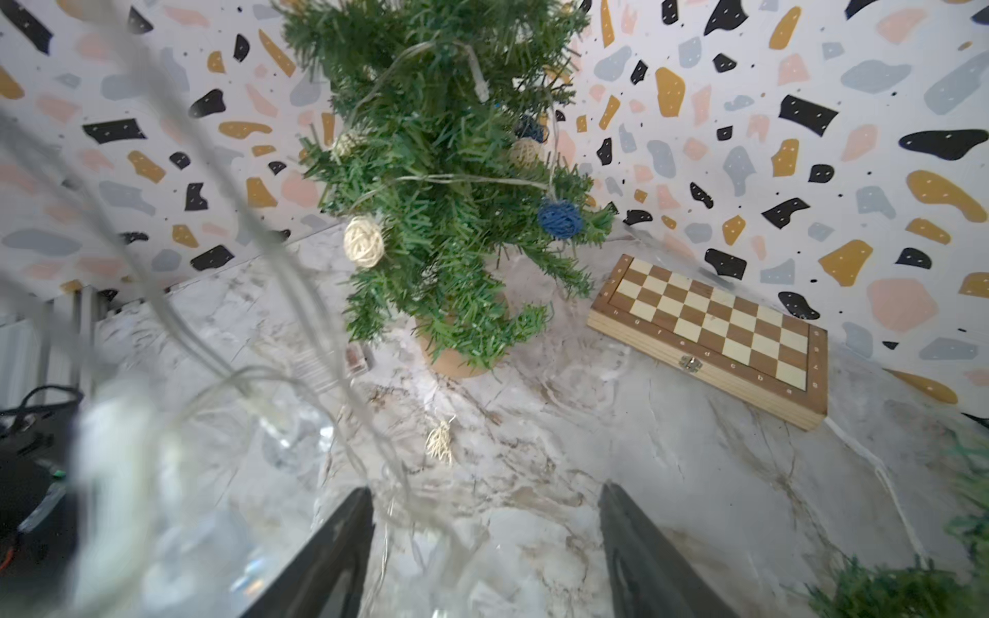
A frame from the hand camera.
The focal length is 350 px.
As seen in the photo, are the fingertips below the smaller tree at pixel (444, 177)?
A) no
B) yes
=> B
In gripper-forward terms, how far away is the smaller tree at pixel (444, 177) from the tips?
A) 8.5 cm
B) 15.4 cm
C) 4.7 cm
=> B
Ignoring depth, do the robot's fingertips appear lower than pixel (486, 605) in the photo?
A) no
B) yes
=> A
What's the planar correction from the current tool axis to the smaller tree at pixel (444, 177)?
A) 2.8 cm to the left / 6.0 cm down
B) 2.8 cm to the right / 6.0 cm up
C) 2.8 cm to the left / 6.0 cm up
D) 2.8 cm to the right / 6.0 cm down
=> C
